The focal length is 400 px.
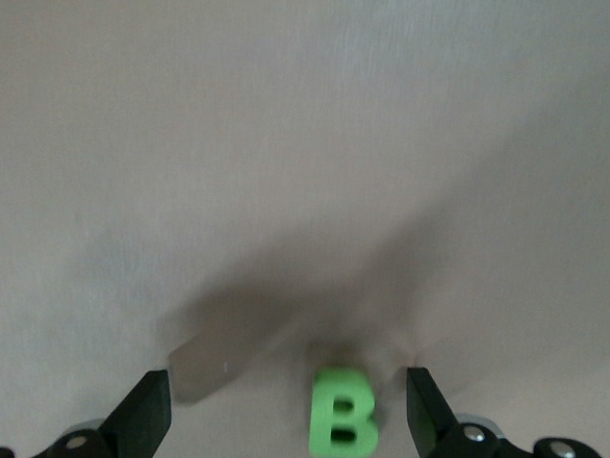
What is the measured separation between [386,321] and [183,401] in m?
0.084

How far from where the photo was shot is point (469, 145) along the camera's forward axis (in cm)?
13.4

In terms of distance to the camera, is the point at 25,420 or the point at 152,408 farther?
the point at 25,420

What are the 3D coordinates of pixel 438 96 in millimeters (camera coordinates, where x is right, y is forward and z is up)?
(44, 132, 44)

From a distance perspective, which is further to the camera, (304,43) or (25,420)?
(25,420)

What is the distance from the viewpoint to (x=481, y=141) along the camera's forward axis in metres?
0.133

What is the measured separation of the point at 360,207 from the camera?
5.49 inches

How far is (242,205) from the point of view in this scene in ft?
0.465

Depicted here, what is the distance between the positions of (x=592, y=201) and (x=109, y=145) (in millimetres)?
168

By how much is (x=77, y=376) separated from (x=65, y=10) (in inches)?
5.19

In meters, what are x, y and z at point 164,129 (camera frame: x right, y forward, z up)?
(-0.048, 0.139, 0.034)

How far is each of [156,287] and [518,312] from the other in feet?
0.433

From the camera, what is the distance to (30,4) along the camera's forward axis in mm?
136

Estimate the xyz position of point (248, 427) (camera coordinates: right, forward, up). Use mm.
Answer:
(-22, 156, -77)

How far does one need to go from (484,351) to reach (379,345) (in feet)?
0.127

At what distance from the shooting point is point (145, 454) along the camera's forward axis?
0.128 metres

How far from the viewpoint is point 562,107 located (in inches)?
5.12

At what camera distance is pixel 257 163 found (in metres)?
0.139

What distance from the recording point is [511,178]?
0.135 meters

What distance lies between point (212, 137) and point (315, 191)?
0.130 feet
